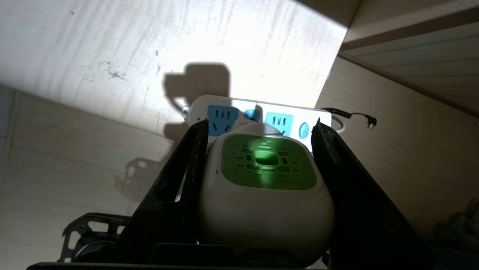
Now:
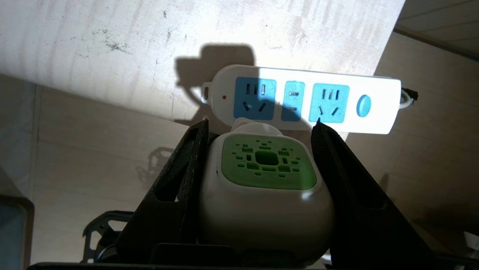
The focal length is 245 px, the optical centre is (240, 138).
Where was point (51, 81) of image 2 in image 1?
[59, 97]
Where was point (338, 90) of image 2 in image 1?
[285, 118]
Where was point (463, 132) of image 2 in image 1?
[414, 156]
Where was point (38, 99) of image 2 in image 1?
[16, 105]
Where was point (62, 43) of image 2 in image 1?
[73, 69]
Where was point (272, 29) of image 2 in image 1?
[238, 69]
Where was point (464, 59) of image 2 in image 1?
[413, 93]
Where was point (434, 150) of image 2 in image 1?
[390, 171]
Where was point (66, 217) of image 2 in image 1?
[33, 225]
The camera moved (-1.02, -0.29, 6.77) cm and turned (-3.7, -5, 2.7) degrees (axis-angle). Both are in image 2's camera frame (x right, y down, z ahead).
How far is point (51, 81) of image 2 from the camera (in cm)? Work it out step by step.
Match in image 1: (59, 97)
Lens distortion: small
Corrected for the turn = (59, 97) rotated by (3.7, 5, -2.7) degrees = (86, 91)
Disparity in x = 86 - 51 = 35 px
Pixels from centre = 86 - 240 = -154 px
Depth = (focal length × move right - pixels from centre × move ahead) / disparity = (245 × (-1.02) - (-154) × 6.77) / 35 = (-249.9 - (-1042.58)) / 35 = 792.68 / 35 = 22.6 cm
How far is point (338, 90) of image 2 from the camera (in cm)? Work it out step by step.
Match in image 1: (285, 118)
Lens distortion: small
Corrected for the turn = (285, 118) rotated by (3.7, 5, -2.7) degrees = (307, 99)
Disparity in x = 307 - 338 = -31 px
Pixels from centre = 307 - 240 = 67 px
Depth = (focal length × move right - pixels from centre × move ahead) / disparity = (245 × (-1.02) - 67 × 6.77) / (-31) = (-249.9 - 453.59) / (-31) = -703.49 / (-31) = 22.7 cm
